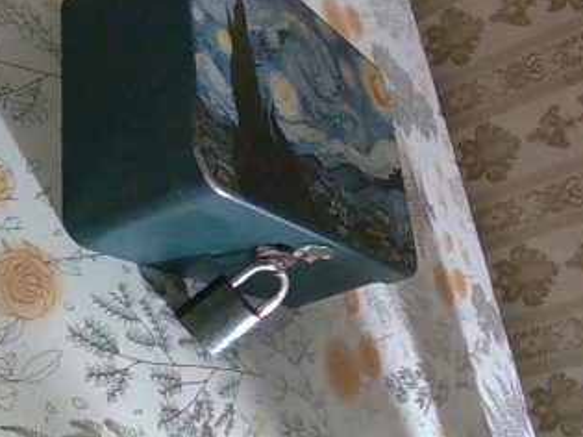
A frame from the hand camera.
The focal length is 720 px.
Q: How far away from the viewer does the spot at pixel (515,37) sit?
A: 79.6 centimeters
Q: How much farther from the viewer is the spot at pixel (380,110) than the blue painted tin located at (232,95)?
A: 12.8 centimeters
Q: which is nearer, the spot at pixel (102,293) or the spot at pixel (384,47)
A: the spot at pixel (102,293)
Q: Which object, the small dark grey padlock located at (232,306) or the spot at pixel (498,326), has more distance to the camera?
A: the spot at pixel (498,326)
Q: What depth does the camera see the spot at pixel (69,112) at?
A: 30.3 centimeters
Q: From where this photo was taken, how far away is the spot at pixel (256,178)?
A: 27.3 centimeters
Q: Compute the norm of the vector from the blue painted tin located at (232,95) to the spot at pixel (384,47).
A: 43.1 centimeters
